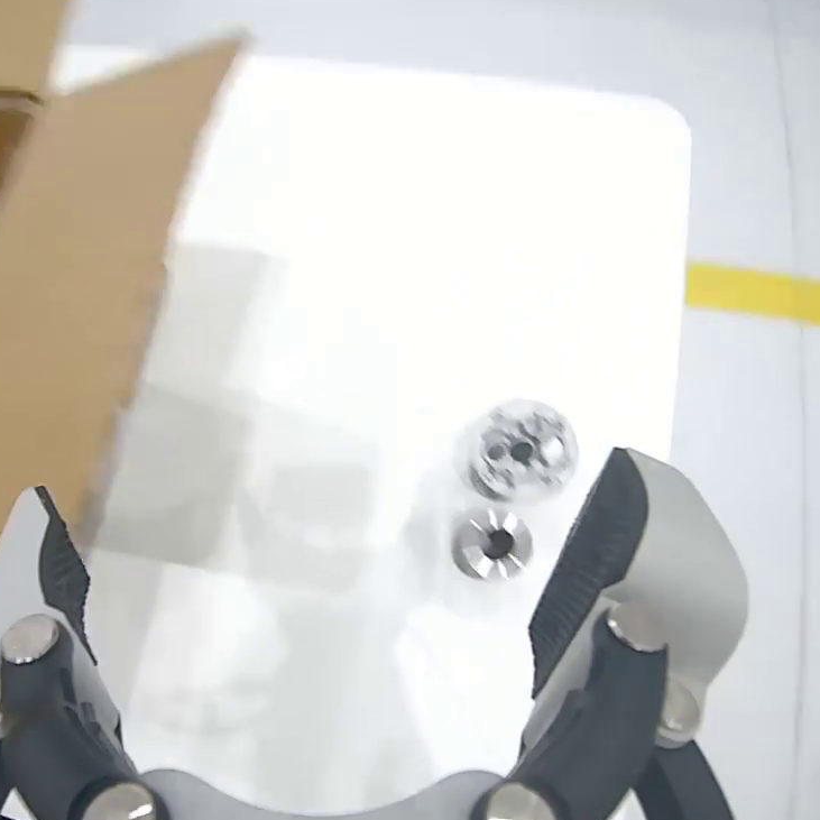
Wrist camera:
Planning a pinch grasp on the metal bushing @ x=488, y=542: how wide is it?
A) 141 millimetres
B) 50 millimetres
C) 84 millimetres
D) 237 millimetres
B
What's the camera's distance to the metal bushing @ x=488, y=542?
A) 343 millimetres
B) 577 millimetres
A
